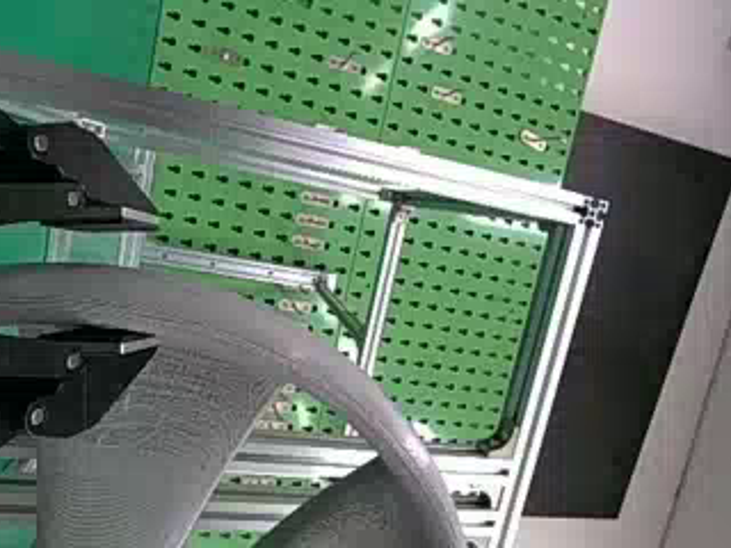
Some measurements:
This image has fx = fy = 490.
Give the depth of pixel (697, 355) relative to the camera. No need to be exact. Reply in plain English.
Answer: From the lens, pixel (697, 355) is about 164 cm away.
Who is nearer to the camera, pixel (67, 496) or pixel (307, 318)? Reply in plain English.
Answer: Out of pixel (67, 496) and pixel (307, 318), closest to the camera is pixel (67, 496).
Let me know the depth of pixel (448, 352). No need to be exact. Reply in plain English.
Answer: From where the picture was taken, pixel (448, 352) is about 127 cm away.
Which is nearer to us in this shot, pixel (663, 418) or pixel (275, 489)? Reply in plain English.
Answer: Looking at pixel (663, 418) and pixel (275, 489), the camera sits closer to pixel (275, 489).
please estimate depth for pixel (336, 213)
No need to be exact. Reply in plain English.
Answer: Pixel (336, 213) is at a depth of 113 cm.
What's the 3D distance pixel (336, 213) to pixel (307, 318)? No need to be exact. Reply in plain English.
Answer: The distance from pixel (336, 213) to pixel (307, 318) is 25 cm.
